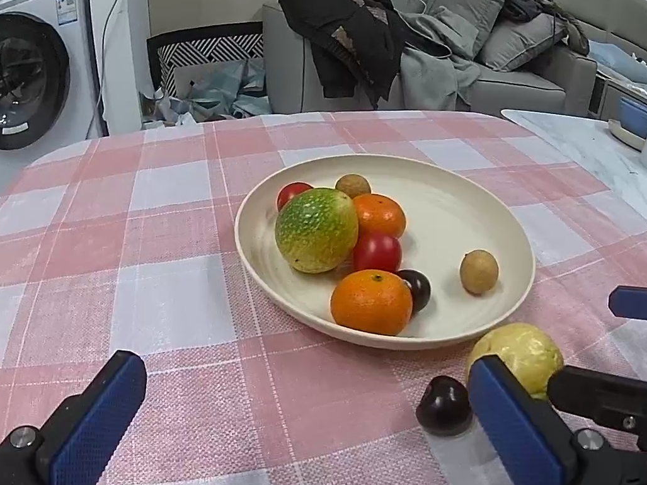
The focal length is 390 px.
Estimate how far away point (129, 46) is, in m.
1.044
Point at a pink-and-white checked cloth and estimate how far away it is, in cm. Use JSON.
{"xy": [166, 289], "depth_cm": 22.9}
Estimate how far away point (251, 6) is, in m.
1.500
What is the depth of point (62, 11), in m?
0.858
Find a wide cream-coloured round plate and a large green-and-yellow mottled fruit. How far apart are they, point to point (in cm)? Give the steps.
Wide cream-coloured round plate: pixel (481, 220), depth ≈ 27.7 cm
Large green-and-yellow mottled fruit: pixel (315, 229), depth ≈ 20.9 cm
Difference in the image plane ≈ 13.0 cm
Depth difference = 27.7 - 20.9 = 6.8 cm
Total distance = √(difference in the image plane² + depth difference²) = √(13.0² + 6.8²) = 14.7 cm
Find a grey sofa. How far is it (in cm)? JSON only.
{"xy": [518, 91], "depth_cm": 120.0}
